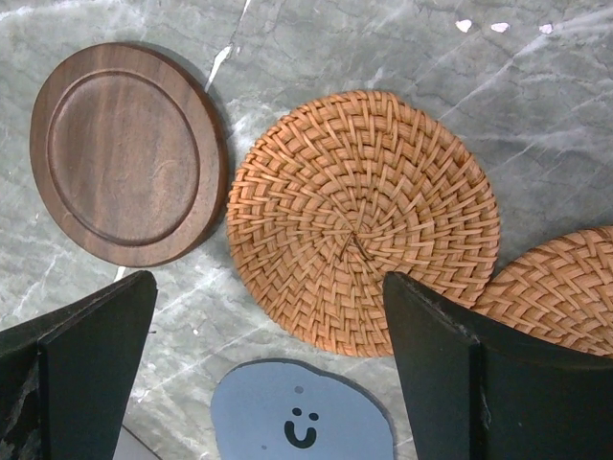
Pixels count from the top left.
1. To move the ringed dark wooden coaster at (128, 148) farther from the middle of the picture, which way would it have to go, left or right?
[A] right
[B] left
B
2. Which border of the image, right or left, is nearer to the ringed dark wooden coaster at (128, 148)?
[A] right
[B] left
B
